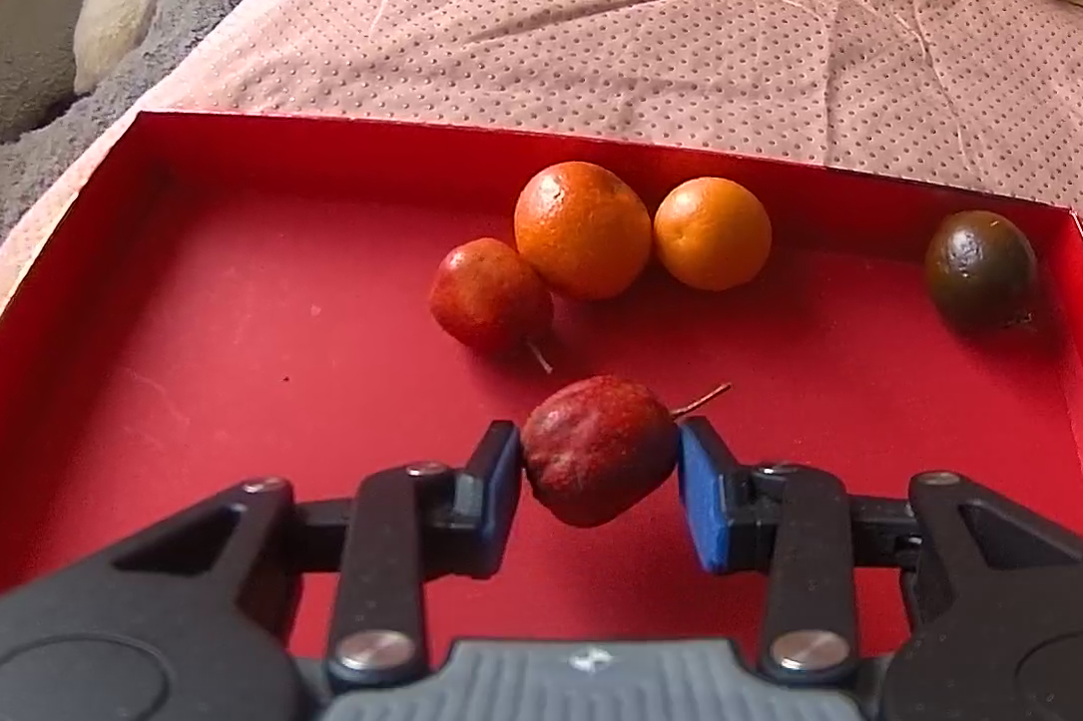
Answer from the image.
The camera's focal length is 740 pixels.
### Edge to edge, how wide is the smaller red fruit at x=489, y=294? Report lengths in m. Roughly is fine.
Maybe 0.03 m.

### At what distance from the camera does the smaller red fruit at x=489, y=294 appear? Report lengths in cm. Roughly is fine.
Roughly 19 cm.

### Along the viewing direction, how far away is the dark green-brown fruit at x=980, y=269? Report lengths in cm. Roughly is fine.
About 20 cm from the camera.

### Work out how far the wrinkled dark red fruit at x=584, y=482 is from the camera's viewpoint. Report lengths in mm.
Estimated at 139 mm.

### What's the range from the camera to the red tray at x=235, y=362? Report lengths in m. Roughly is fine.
Roughly 0.20 m from the viewpoint.

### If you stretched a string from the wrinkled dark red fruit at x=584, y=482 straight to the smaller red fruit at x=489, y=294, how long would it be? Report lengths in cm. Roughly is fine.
It's about 7 cm.

